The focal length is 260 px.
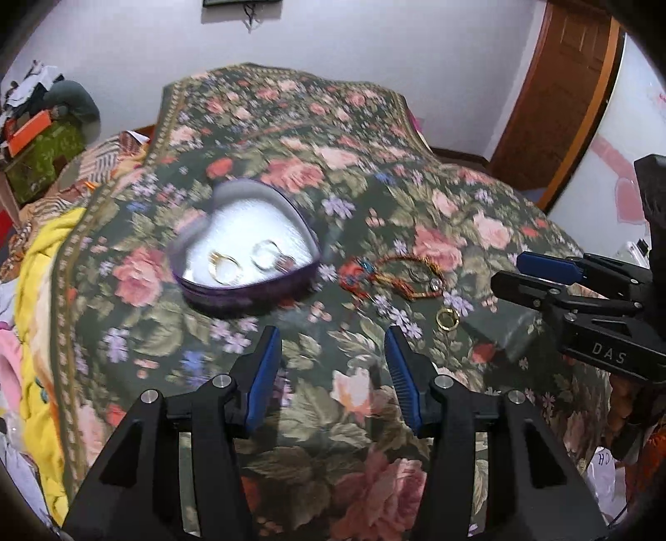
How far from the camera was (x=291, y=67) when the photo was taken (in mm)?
1080

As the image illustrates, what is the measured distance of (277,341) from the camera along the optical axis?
0.114 metres

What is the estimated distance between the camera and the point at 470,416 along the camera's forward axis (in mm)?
55

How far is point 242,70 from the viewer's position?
0.544 meters

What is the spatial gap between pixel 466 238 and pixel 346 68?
1467mm

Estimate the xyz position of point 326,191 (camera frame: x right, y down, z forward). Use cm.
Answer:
(-0.7, -6.9, 22.3)

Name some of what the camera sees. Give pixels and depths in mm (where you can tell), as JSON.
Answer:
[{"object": "gold ring", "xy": [447, 319]}, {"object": "heart-shaped box", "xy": [245, 266], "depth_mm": 161}]

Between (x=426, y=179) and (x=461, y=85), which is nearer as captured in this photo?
(x=426, y=179)

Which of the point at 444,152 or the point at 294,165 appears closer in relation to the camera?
the point at 294,165

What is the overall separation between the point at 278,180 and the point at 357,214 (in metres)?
0.079

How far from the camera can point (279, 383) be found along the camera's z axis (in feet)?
0.442

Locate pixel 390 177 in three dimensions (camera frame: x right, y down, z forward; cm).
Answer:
(6.1, -9.8, 26.1)

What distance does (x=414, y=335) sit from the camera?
0.569 ft

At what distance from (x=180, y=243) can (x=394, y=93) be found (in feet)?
2.835

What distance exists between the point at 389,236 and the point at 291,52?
4.626 feet

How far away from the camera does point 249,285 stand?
142 millimetres

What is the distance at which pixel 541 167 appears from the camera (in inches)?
52.28

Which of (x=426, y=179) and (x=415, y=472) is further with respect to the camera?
(x=426, y=179)
